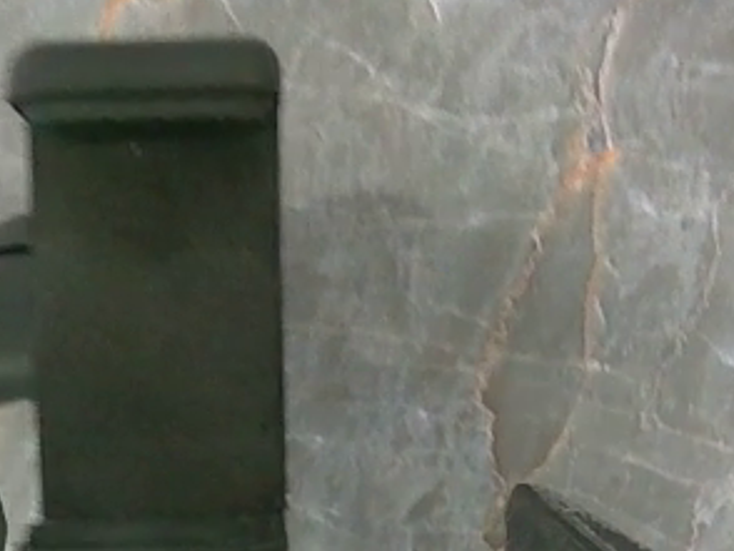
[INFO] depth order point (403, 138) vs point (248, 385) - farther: Point (403, 138).
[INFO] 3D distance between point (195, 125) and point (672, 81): 8.8 cm.
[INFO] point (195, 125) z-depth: 13.9 cm.
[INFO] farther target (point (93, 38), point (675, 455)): Point (93, 38).
